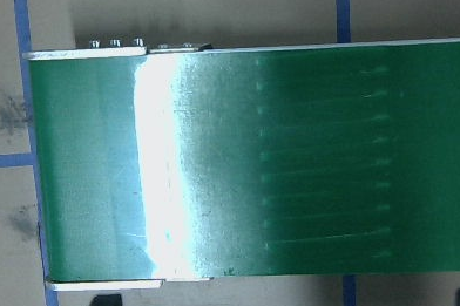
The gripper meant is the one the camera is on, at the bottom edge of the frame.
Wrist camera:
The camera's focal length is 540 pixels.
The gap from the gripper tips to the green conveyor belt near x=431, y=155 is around 21.8 centimeters.
